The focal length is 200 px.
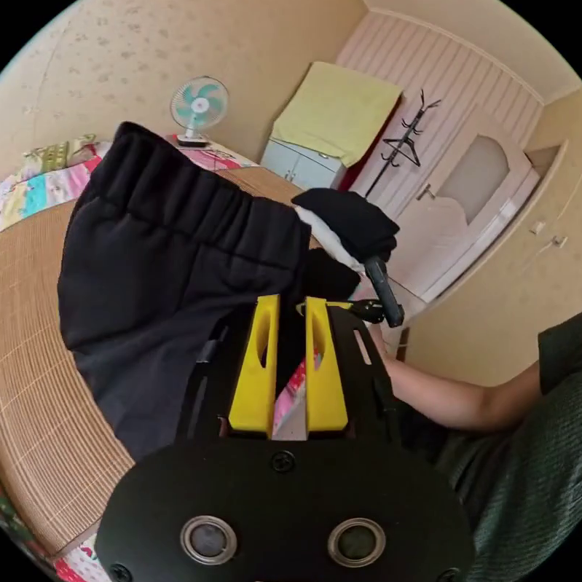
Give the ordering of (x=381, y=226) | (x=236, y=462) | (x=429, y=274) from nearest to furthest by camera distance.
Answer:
1. (x=236, y=462)
2. (x=381, y=226)
3. (x=429, y=274)

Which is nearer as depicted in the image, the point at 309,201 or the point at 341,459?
the point at 341,459

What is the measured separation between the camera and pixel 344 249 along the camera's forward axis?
29.79 inches

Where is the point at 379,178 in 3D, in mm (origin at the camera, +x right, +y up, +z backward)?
(1058, 1365, -2122)

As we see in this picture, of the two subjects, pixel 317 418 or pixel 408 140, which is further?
pixel 408 140

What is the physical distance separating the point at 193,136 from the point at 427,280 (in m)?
3.103

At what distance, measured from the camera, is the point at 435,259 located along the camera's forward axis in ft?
7.465

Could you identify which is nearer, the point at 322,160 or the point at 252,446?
the point at 252,446

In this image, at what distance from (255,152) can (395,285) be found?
247.1cm

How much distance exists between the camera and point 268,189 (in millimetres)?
1005

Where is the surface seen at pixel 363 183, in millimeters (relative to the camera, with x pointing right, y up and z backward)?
(894, 1340, -2253)

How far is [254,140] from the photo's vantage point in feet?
6.353

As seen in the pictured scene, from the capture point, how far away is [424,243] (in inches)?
88.83

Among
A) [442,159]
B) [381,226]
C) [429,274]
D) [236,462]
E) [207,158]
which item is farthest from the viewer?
[429,274]

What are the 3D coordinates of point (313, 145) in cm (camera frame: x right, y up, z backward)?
(23.0, 151.4, -182.1)

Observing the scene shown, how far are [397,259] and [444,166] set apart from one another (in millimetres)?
1352

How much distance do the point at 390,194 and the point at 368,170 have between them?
391 mm

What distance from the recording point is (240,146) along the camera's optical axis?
1.873 m

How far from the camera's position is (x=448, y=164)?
1609 millimetres

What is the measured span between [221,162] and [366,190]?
186.2 cm

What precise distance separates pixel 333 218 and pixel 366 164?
6.359 ft

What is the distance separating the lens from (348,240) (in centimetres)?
75.1

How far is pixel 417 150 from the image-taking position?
67.53 inches
